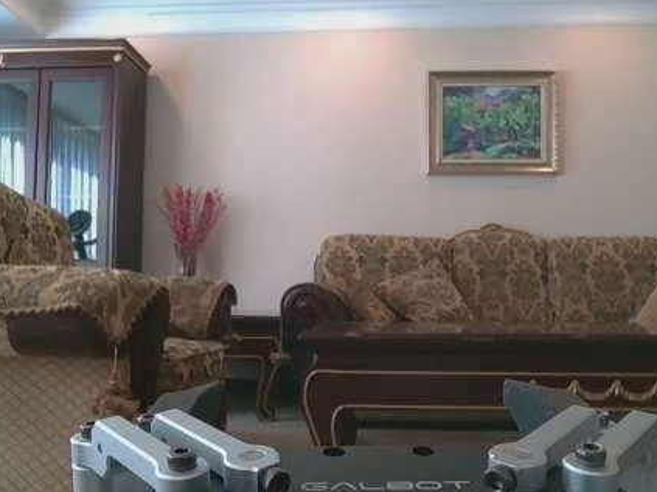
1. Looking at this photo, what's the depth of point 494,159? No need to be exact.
12 ft
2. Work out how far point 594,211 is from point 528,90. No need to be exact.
3 ft
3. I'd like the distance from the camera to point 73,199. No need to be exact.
12 ft
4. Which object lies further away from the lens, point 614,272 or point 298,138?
Point 298,138
